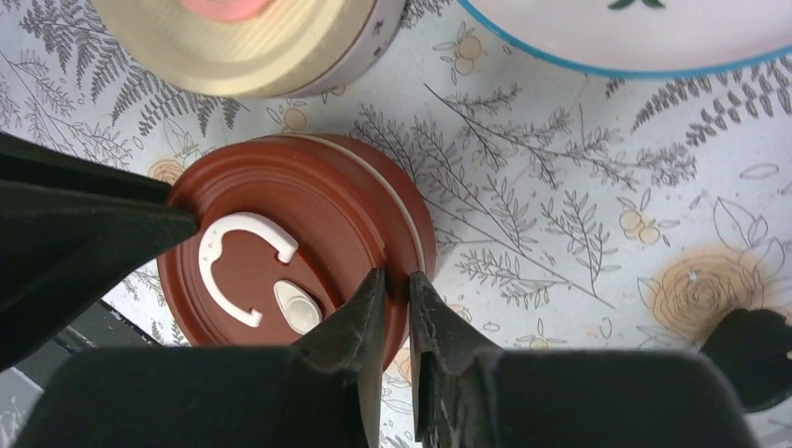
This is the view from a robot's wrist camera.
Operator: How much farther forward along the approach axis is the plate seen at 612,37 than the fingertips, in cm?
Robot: 7.1 centimeters.
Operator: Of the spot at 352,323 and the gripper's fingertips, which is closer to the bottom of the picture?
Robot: The spot at 352,323.
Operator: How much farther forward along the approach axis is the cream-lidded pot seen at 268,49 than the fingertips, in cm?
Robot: 5.6 centimeters.
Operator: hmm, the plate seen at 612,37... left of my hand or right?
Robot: Right.
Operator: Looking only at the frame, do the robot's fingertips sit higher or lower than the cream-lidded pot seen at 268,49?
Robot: Lower.
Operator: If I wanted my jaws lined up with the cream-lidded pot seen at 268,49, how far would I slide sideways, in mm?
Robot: Left by 45 millimeters.
